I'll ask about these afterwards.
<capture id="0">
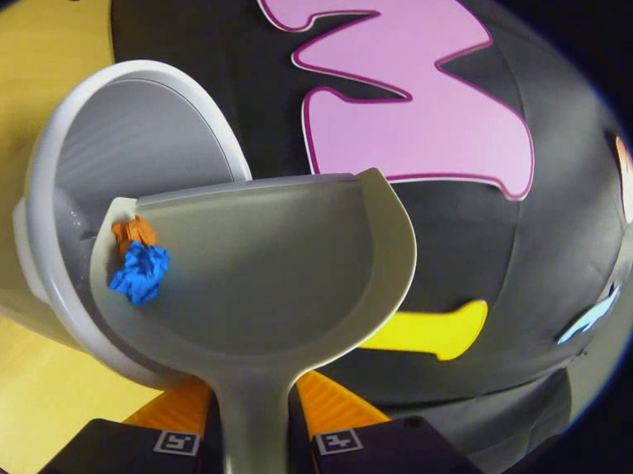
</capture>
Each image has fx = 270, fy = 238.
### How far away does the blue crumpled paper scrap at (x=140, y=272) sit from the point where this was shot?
I'd estimate 0.128 meters.

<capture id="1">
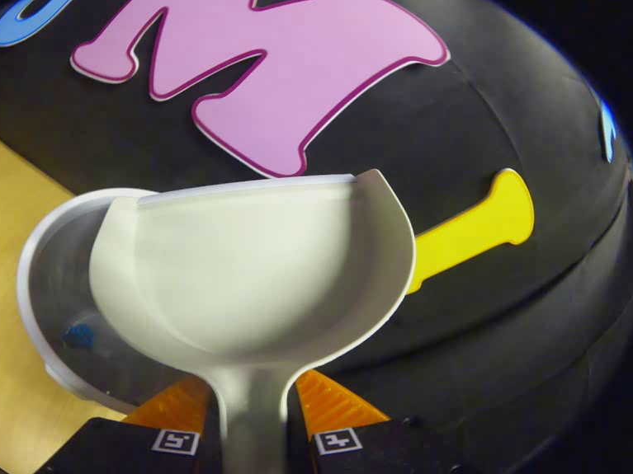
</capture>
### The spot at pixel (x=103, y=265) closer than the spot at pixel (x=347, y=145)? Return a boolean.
true

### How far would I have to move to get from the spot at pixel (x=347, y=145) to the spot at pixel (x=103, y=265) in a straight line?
I get 0.250 meters.

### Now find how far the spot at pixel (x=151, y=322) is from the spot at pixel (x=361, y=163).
Roughly 0.256 meters in a straight line.

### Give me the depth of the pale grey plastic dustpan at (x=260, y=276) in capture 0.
Estimated at 0.151 meters.

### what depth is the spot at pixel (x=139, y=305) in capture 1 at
0.124 meters.

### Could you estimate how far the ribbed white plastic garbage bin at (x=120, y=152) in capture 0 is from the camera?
Looks like 0.150 meters.

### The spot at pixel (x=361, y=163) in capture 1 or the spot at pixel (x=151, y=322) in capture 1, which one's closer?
The nearer one is the spot at pixel (x=151, y=322) in capture 1.

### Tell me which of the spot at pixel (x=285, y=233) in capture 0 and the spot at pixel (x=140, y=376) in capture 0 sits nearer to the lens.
The nearer one is the spot at pixel (x=140, y=376) in capture 0.

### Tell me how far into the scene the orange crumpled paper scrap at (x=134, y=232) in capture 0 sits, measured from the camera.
Depth: 0.139 meters.

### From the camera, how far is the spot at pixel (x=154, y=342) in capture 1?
The spot at pixel (x=154, y=342) in capture 1 sits about 0.106 meters away.

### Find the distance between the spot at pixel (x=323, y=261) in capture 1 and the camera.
Estimated at 0.162 meters.

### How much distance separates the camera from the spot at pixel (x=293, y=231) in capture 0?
0.163 meters, roughly.

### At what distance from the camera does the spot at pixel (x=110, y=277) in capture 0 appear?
Close to 0.118 meters.

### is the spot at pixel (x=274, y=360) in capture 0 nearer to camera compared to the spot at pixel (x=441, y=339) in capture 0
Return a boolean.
true

